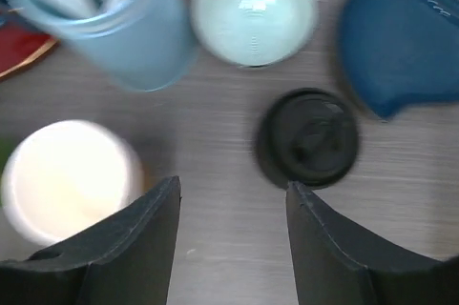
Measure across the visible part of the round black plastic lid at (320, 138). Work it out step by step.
Actual size ≈ 8.4 cm
Opposite edges: (258, 138), (358, 138)
Size in the image = 358 - 258 = 100 px
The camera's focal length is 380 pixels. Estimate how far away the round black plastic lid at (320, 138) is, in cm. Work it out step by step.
Distance from the camera = focal length · actual size / size in the image = 380 · 8.4 / 100 = 31.9 cm
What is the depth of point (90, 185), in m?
0.26
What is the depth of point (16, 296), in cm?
4.7
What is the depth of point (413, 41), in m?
0.38
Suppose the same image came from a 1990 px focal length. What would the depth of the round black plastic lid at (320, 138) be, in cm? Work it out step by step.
Distance from the camera = focal length · actual size / size in the image = 1990 · 8.4 / 100 = 167.2 cm
